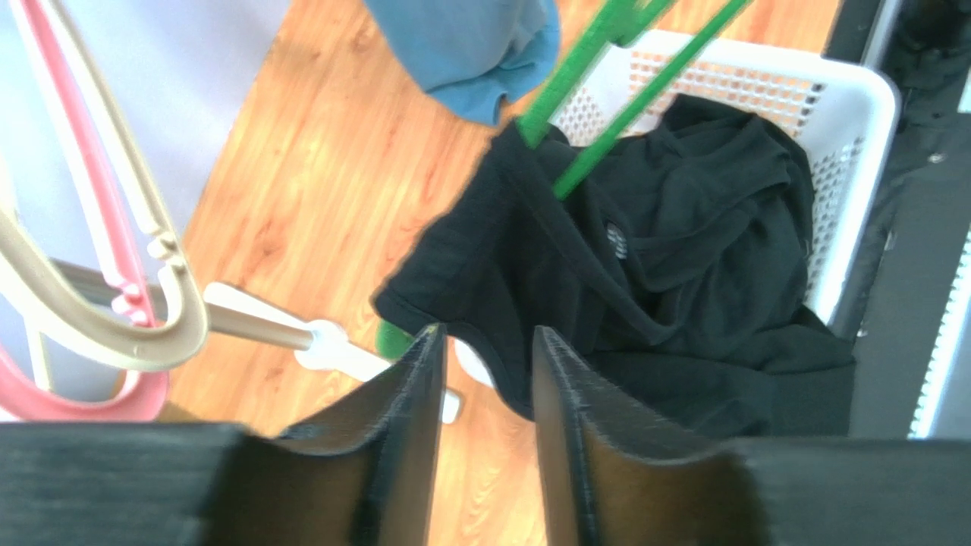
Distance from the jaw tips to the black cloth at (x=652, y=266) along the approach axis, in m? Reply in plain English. The along-axis distance from the fingertips to the black cloth at (x=652, y=266) works out to 0.133 meters.
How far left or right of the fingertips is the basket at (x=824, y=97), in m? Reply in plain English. The left/right displacement of the basket at (x=824, y=97) relative to the tool tip is 0.277 meters right.
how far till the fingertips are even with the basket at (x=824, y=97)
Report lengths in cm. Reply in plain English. Counting only the direction the gripper points, the basket at (x=824, y=97) is ahead of the jaw tips by 30.0 centimeters.
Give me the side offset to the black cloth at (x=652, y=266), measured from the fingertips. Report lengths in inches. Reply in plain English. Seen from the wrist camera, the black cloth at (x=652, y=266) is offset from the fingertips by 4.1 inches right.
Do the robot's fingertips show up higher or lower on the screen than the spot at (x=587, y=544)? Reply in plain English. The robot's fingertips are higher in the photo.
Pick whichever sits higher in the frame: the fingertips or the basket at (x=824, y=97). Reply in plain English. In the frame, the basket at (x=824, y=97) appears higher than the fingertips.
